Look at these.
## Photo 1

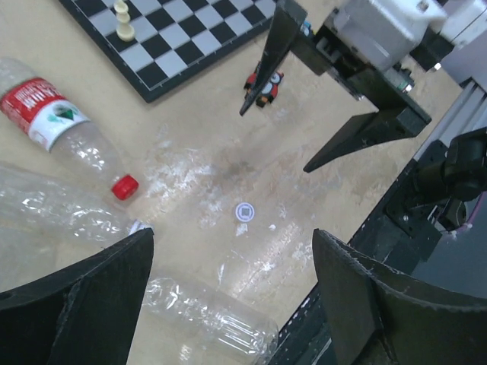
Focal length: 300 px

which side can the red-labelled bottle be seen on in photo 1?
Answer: Left.
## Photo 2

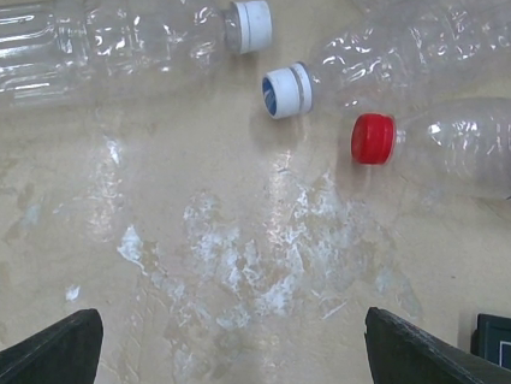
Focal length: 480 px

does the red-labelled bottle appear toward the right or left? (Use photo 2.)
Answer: Right.
